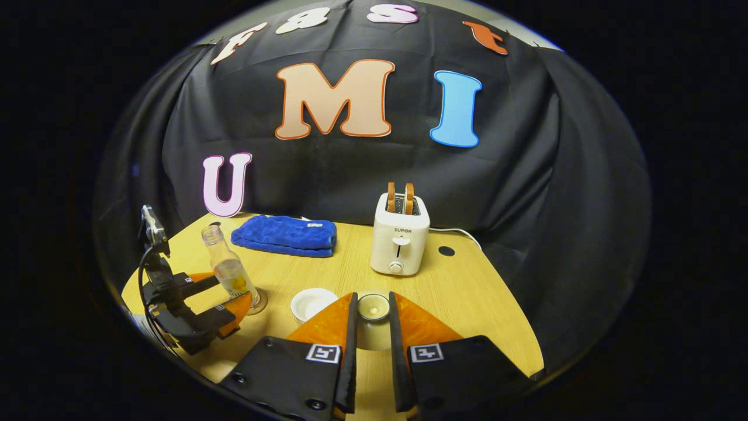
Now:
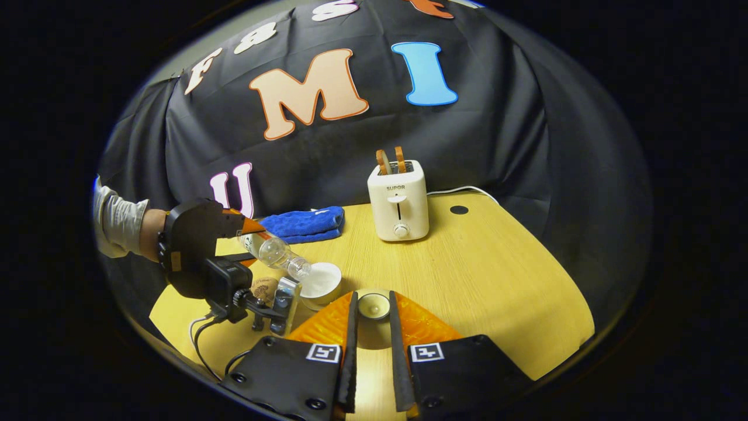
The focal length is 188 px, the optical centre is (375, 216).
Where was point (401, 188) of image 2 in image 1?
[407, 232]
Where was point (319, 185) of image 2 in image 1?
[315, 196]
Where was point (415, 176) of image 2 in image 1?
[422, 222]
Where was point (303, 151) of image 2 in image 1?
[310, 159]
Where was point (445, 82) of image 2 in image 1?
[472, 124]
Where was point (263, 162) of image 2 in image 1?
[265, 157]
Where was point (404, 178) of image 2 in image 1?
[411, 221]
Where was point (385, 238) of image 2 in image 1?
[377, 269]
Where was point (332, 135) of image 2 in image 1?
[344, 150]
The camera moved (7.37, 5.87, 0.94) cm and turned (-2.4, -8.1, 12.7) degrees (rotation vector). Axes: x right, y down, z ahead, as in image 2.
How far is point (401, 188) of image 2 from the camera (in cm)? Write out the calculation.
Match in image 1: (407, 232)
Lens distortion: small
With the camera's turn undone = (407, 232) rotated by (2.4, 8.1, -12.7) degrees = (437, 214)
Disparity in x = 437 − 401 = 36 px
Pixels from centre = 437 − 375 = 62 px
Depth = (focal length × move right − pixels from centre × move ahead) ÷ disparity = (188 × 7.37 − 62 × 0.94) ÷ 36 = (1385.56 − 58.28) ÷ 36 = 1327.28 ÷ 36 = 36.9 cm
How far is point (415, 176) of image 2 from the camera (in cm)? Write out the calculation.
Match in image 1: (422, 222)
Lens distortion: small
With the camera's turn undone = (422, 222) rotated by (2.4, 8.1, -12.7) degrees = (451, 200)
Disparity in x = 451 − 415 = 36 px
Pixels from centre = 451 − 375 = 76 px
Depth = (focal length × move right − pixels from centre × move ahead) ÷ disparity = (188 × 7.37 − 76 × 0.94) ÷ 36 = (1385.56 − 71.44) ÷ 36 = 1314.12 ÷ 36 = 36.5 cm
